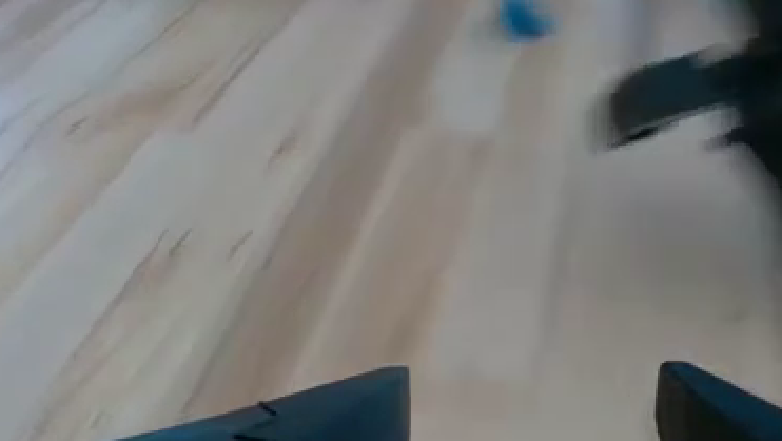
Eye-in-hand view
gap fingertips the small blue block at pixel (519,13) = 0.376 m.
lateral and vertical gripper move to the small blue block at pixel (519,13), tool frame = 0.021 m right, 0.065 m up.
